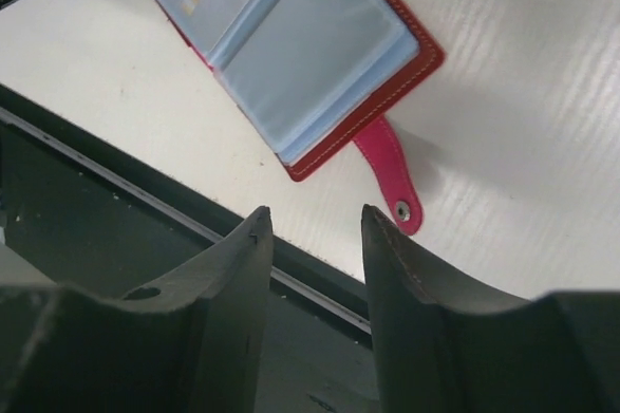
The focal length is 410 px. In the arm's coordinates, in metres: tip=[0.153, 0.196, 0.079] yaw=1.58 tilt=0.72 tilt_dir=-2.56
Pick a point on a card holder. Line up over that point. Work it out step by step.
Card holder: at (300, 27)
Where the gripper would land: (376, 165)
Offset right in the image ≈ -0.037 m
Offset up in the image ≈ 0.066 m
Image right, in the arm's axes = (cos(yaw), sin(yaw)) = (cos(1.58), sin(1.58)) = (-0.009, 1.000)
Image up, in the arm's axes = (-sin(yaw), cos(yaw)) = (-1.000, -0.009)
Move = offset right × image right + offset up × image up = -0.037 × (-0.009, 1.000) + 0.066 × (-1.000, -0.009) = (-0.066, -0.038) m
Goal = tip + move = (0.153, 0.196) + (-0.066, -0.038) = (0.087, 0.158) m
Length of the move = √((-0.066)² + (-0.038)²) = 0.076 m
Already lined up (within 0.02 m)? 0.076 ≥ 0.02, so no
